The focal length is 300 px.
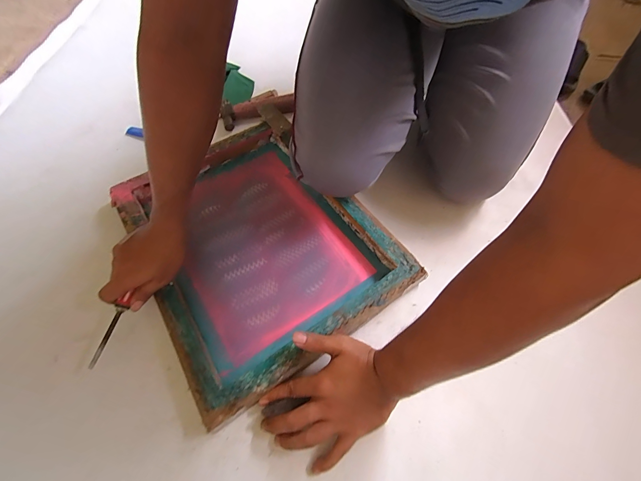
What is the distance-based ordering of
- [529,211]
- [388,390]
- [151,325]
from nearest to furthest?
[529,211], [388,390], [151,325]

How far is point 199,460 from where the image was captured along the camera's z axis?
36.4cm

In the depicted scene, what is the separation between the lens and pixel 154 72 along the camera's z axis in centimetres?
33.5

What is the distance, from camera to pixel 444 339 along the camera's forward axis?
0.285 metres

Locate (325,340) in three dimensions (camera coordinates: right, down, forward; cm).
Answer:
(0.6, 12.5, 37.9)

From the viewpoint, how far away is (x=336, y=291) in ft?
1.569

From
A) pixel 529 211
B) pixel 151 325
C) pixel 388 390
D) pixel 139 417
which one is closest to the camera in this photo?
pixel 529 211

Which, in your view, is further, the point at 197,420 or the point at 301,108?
the point at 301,108

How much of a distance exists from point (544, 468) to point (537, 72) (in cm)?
51.8

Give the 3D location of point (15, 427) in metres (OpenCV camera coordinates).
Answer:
(-0.383, 0.235, 0.380)

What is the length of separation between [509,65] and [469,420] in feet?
1.595

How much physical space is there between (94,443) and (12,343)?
0.714ft

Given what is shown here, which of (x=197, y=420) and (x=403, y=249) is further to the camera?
(x=403, y=249)

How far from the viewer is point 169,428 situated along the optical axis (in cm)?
38.3

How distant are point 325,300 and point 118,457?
322mm

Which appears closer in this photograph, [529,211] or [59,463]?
[529,211]

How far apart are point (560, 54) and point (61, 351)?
81.7 cm

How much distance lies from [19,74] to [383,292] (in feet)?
3.376

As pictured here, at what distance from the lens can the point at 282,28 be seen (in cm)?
82.1

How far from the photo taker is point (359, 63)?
1.342 ft

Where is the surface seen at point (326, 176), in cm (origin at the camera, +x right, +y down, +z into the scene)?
(0.8, -9.7, 45.7)

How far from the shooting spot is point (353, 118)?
0.425 metres

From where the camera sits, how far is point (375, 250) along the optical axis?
0.502m
